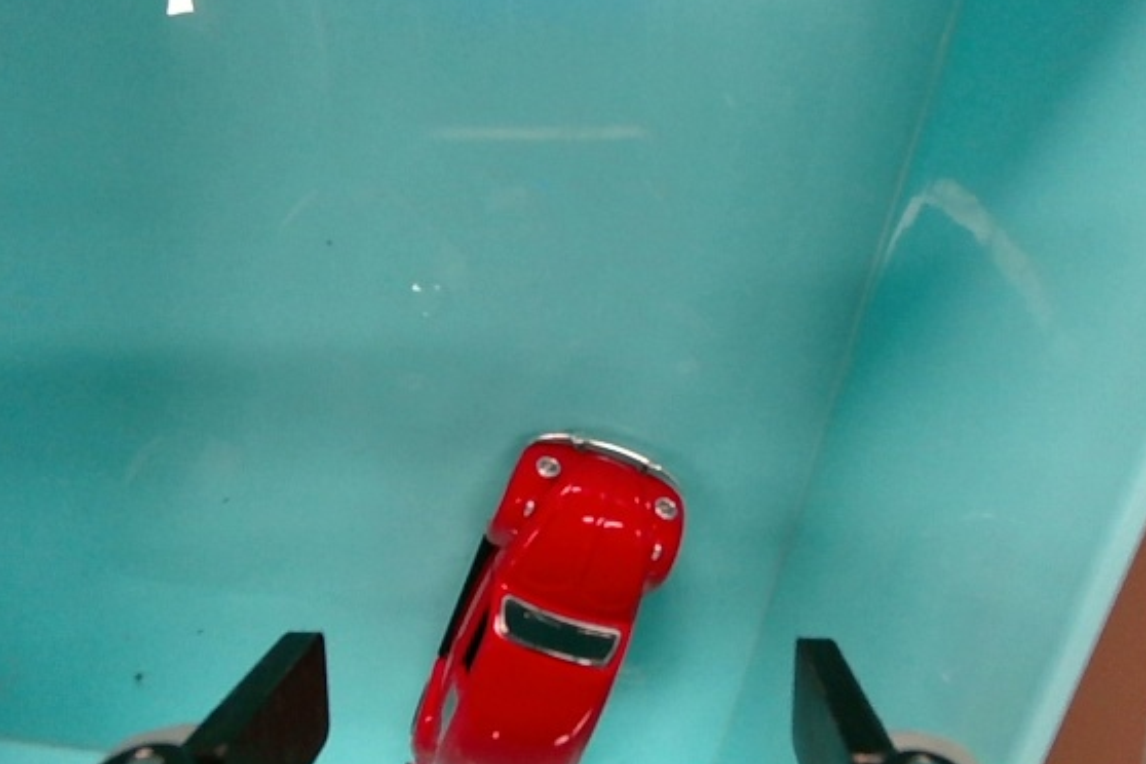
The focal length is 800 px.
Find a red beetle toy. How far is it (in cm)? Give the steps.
Pixel: (553, 621)
Edges: (461, 592), (620, 664)
Span in the image = √((620 - 461)² + (664 - 592)²) = 175 px
Real span ≈ 4.6 cm
Distance from the camera = focal length × real span / span in the image = 800 × 4.6 / 175 = 21.0 cm
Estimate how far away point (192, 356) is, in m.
0.199
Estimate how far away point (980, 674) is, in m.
0.158
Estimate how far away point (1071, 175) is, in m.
0.156
